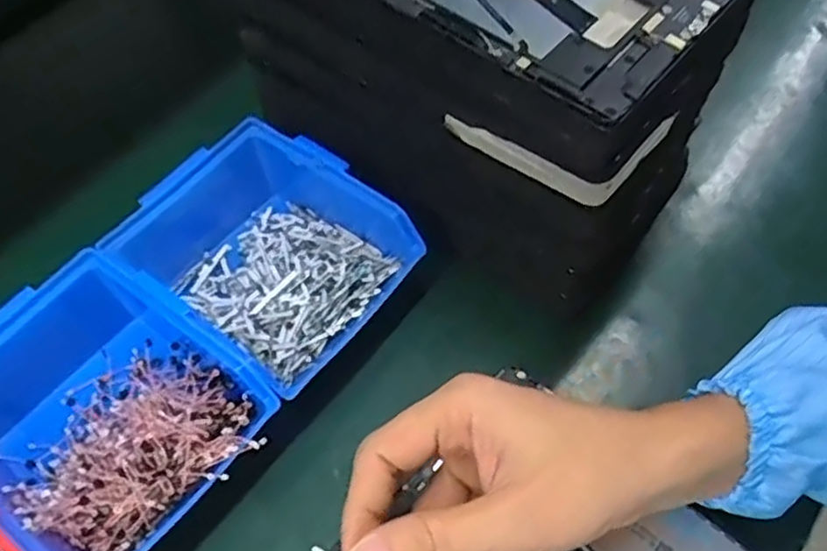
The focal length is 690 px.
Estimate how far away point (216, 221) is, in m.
0.375
